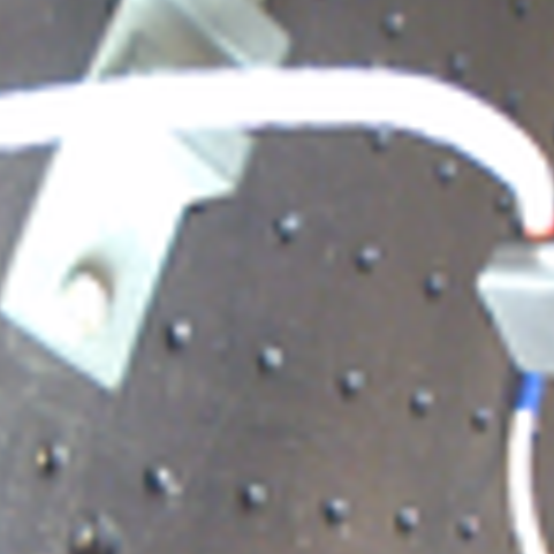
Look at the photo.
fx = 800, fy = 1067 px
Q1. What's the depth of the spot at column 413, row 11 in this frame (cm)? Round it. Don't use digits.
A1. Twenty-one centimetres

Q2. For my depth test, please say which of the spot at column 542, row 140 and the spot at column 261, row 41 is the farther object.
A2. The spot at column 542, row 140

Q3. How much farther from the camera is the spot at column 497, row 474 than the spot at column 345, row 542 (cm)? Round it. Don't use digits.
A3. Three centimetres

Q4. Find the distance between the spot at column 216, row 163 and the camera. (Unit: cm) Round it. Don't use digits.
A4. Fifteen centimetres

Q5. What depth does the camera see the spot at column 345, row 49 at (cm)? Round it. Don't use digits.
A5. Twenty centimetres

